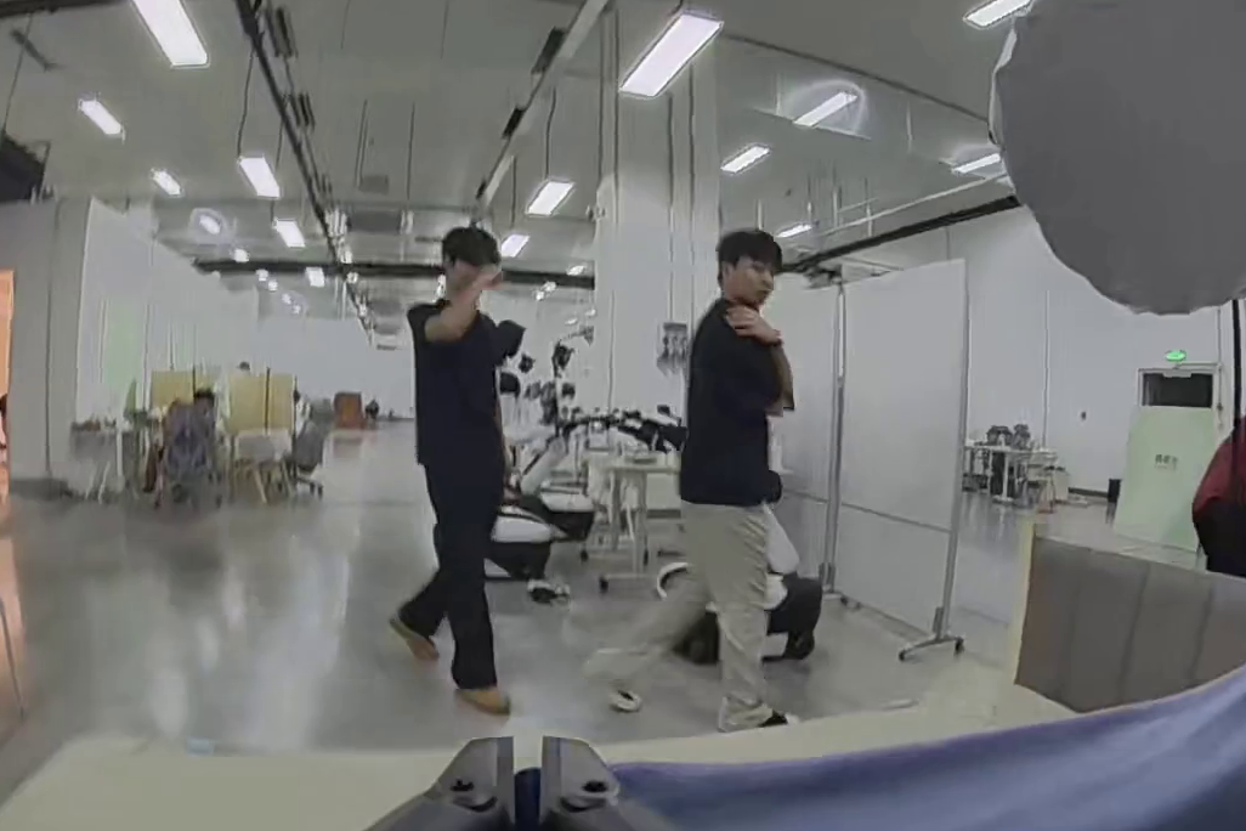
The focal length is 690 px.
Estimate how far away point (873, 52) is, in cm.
642.7
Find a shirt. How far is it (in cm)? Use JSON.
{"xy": [737, 384], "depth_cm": 215.0}
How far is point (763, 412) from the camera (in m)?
2.178
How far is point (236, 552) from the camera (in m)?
4.717
